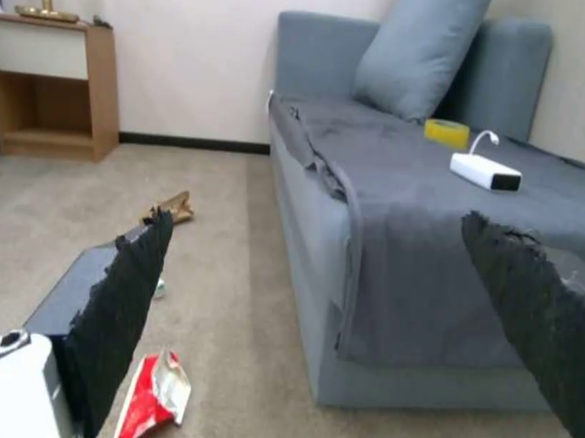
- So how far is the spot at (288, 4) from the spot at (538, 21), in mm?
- 1136 mm
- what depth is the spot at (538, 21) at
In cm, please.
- 106 cm
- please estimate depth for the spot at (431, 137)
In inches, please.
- 38 in
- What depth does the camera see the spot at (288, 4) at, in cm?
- 181 cm
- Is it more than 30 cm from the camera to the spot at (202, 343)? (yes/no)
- yes
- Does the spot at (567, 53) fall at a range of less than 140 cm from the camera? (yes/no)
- yes
